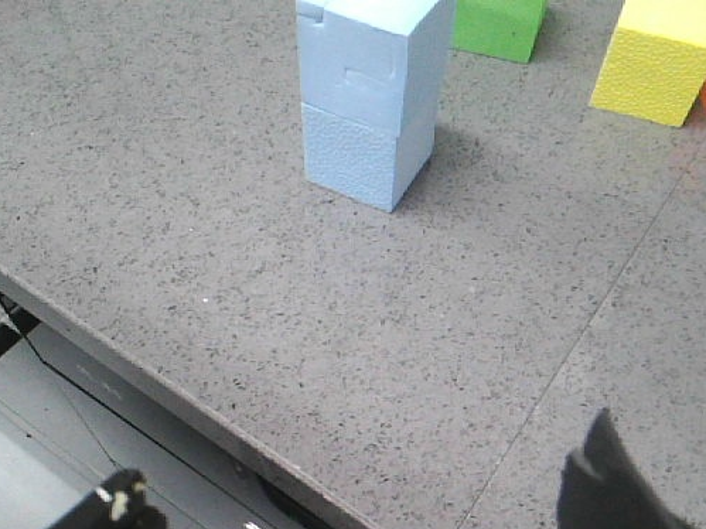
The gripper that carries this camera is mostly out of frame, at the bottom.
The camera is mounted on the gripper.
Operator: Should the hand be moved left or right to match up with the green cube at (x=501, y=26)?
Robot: Right
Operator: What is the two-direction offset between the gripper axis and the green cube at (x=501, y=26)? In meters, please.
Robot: 0.103 meters to the right, 0.093 meters up
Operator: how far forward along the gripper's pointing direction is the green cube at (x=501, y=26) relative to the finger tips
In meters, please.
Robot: About 0.425 meters
